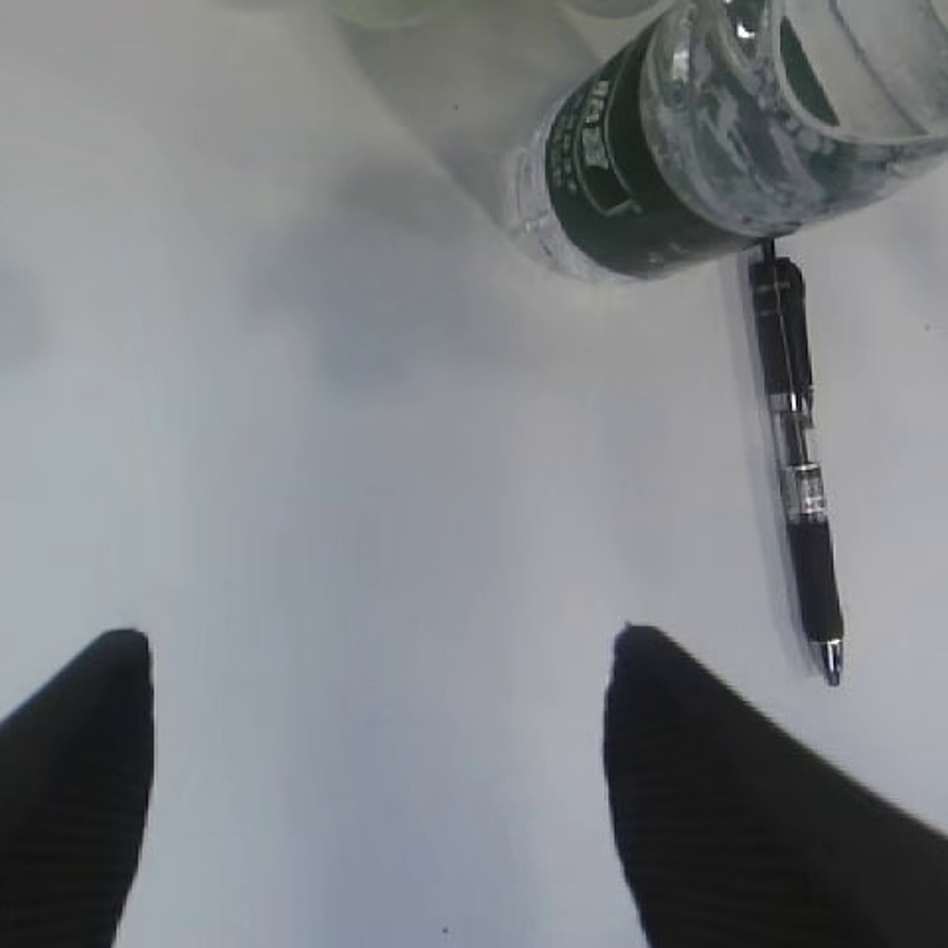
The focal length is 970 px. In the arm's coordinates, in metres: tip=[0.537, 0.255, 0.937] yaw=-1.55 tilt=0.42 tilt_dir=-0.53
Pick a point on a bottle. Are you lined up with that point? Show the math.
Bottle: pixel (751, 119)
Where the gripper would land: (246, 546)
Offset right in the image ≈ 0.087 m
Offset up in the image ≈ 0.093 m
Image right, in the arm's axes = (cos(yaw), sin(yaw)) = (cos(-1.55), sin(-1.55)) = (0.021, -1.000)
Image up, in the arm's axes = (-sin(yaw), cos(yaw)) = (1.000, 0.021)
Move = offset right × image right + offset up × image up = 0.087 × (0.021, -1.000) + 0.093 × (1.000, 0.021) = (0.095, -0.085) m
Target = tip + move = (0.537, 0.255) + (0.095, -0.085) = (0.632, 0.170) m
Length of the move = √(0.095² + (-0.085)²) = 0.127 m
Lined up (within 0.02 m)? 0.127 ≥ 0.02, so no
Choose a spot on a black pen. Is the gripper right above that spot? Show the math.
Black pen: pixel (779, 285)
Where the gripper would land: (246, 546)
Offset right in the image ≈ 0.167 m
Offset up in the image ≈ 0.079 m
Image right, in the arm's axes = (cos(yaw), sin(yaw)) = (cos(-1.55), sin(-1.55)) = (0.021, -1.000)
Image up, in the arm's axes = (-sin(yaw), cos(yaw)) = (1.000, 0.021)
Move = offset right × image right + offset up × image up = 0.167 × (0.021, -1.000) + 0.079 × (1.000, 0.021) = (0.083, -0.165) m
Target = tip + move = (0.537, 0.255) + (0.083, -0.165) = (0.620, 0.090) m
Length of the move = √(0.083² + (-0.165)²) = 0.185 m
Lined up (within 0.02 m)? 0.185 ≥ 0.02, so no
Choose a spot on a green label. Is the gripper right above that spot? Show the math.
Green label: pixel (621, 212)
Where the gripper would land: (246, 546)
Offset right in the image ≈ 0.087 m
Offset up in the image ≈ 0.087 m
Image right, in the arm's axes = (cos(yaw), sin(yaw)) = (cos(-1.55), sin(-1.55)) = (0.021, -1.000)
Image up, in the arm's axes = (-sin(yaw), cos(yaw)) = (1.000, 0.021)
Move = offset right × image right + offset up × image up = 0.087 × (0.021, -1.000) + 0.087 × (1.000, 0.021) = (0.089, -0.085) m
Target = tip + move = (0.537, 0.255) + (0.089, -0.085) = (0.626, 0.170) m
Length of the move = √(0.089² + (-0.085)²) = 0.123 m
Lined up (within 0.02 m)? 0.123 ≥ 0.02, so no
